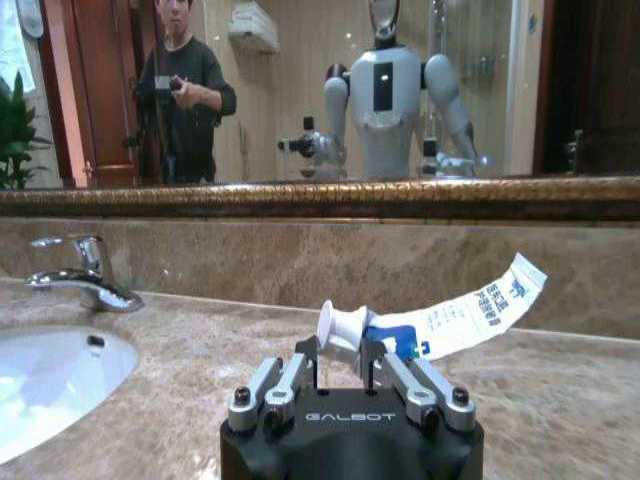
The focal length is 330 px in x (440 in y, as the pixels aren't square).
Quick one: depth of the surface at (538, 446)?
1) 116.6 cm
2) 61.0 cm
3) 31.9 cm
3
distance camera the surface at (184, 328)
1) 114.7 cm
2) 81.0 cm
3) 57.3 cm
3
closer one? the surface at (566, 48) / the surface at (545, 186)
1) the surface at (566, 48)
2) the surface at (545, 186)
2
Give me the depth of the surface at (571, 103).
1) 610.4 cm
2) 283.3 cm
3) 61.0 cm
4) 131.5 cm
4
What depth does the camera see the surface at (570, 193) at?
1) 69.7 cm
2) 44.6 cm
2
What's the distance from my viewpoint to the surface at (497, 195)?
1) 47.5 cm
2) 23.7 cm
1
